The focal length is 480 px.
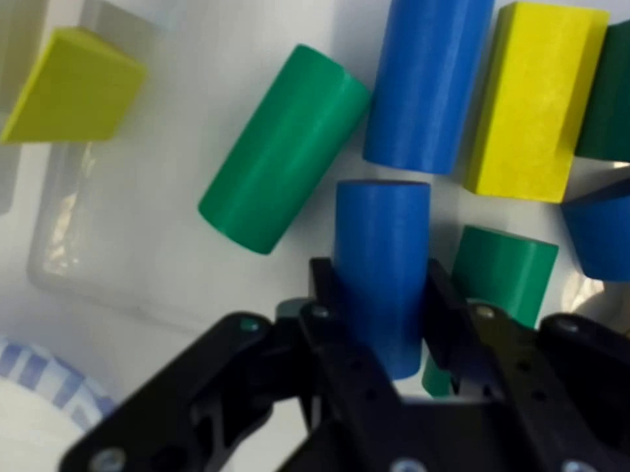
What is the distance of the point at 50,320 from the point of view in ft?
0.61

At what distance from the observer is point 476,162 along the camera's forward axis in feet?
0.55

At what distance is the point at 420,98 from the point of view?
5.60 inches

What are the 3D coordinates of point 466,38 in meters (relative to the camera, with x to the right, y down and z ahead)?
(0.043, -0.056, 0.140)

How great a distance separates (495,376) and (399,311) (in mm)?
53

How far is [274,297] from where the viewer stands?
18.6cm

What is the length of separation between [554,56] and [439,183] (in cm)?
5.3

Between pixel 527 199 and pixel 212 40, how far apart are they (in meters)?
0.12

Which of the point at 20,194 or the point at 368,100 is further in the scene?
the point at 20,194

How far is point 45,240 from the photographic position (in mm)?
178

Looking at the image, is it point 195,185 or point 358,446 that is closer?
point 358,446

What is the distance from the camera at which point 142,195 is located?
176 mm

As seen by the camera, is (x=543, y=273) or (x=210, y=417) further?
(x=543, y=273)

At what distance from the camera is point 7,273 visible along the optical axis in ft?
0.59

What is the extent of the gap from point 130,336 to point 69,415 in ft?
0.13

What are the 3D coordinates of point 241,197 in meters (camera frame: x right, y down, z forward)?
(-0.023, -0.012, 0.146)

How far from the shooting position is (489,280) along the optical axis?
164 mm

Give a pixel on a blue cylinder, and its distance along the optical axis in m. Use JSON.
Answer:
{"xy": [383, 230], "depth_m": 0.144}
